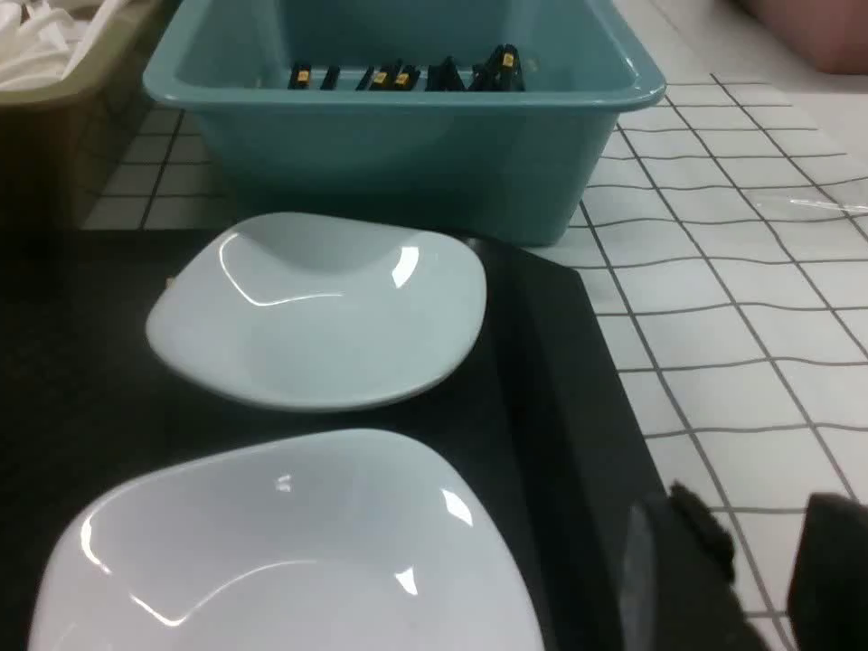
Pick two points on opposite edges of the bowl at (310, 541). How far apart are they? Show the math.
Actual size ≈ 12.7 cm
Opposite edges: (59, 540), (503, 540)
Size in pixels = 503 - 59 = 444 px
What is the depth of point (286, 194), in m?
0.385
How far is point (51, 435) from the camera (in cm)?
30.3
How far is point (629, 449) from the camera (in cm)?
26.6
